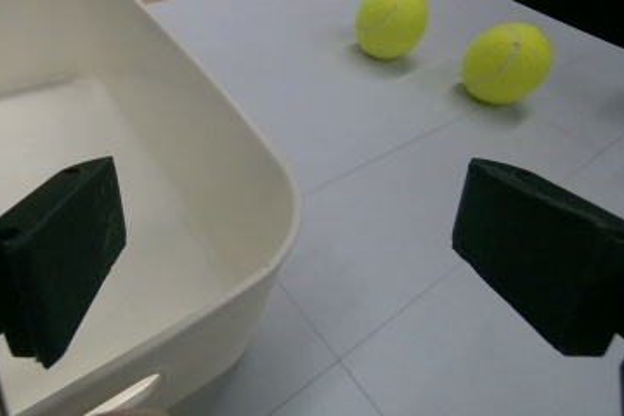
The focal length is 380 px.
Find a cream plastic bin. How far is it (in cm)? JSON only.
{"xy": [47, 84], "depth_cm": 28.6}
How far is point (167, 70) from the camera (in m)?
0.190
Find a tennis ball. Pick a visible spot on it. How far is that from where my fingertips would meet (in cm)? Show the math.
Where the fingertips would meet: at (281, 191), depth: about 10.8 cm
Tennis ball: at (508, 56), depth: about 30.1 cm
Forward = object depth - fingertip depth = 30.1 - 10.8 = 19.3 cm
Right of the fingertips: about 19.2 cm
Down from the fingertips: about -11.8 cm
Straight-line distance = sqrt(forward^2 + right^2 + down^2) = sqrt(19.3^2 + 19.2^2 + (-11.8)^2) = 29.7 cm
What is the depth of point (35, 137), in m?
0.253
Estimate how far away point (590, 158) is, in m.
0.311
